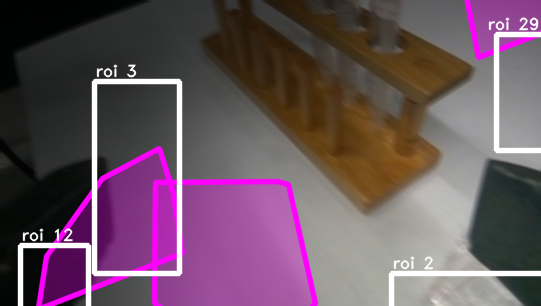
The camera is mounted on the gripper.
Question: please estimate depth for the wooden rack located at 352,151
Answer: 0.259m

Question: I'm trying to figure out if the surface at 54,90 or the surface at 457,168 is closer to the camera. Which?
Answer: the surface at 457,168

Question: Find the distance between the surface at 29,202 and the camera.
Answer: 0.065m

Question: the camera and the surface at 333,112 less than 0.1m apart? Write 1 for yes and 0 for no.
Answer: 0

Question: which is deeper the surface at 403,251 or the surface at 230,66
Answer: the surface at 230,66

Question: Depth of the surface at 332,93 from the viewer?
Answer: 0.219m

